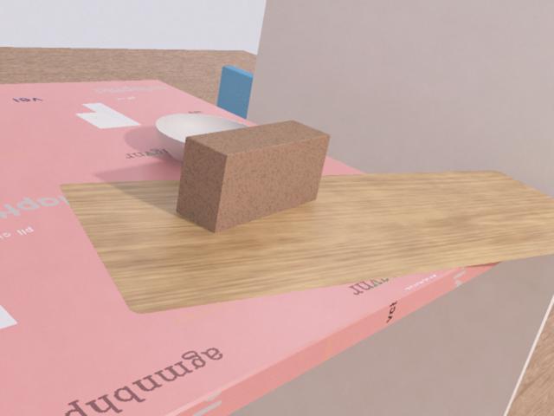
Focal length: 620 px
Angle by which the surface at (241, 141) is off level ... 0 degrees
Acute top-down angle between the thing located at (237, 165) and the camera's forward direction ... 35 degrees
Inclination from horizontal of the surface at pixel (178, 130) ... 54 degrees
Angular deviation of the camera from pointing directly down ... 67 degrees
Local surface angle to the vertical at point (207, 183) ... 0 degrees
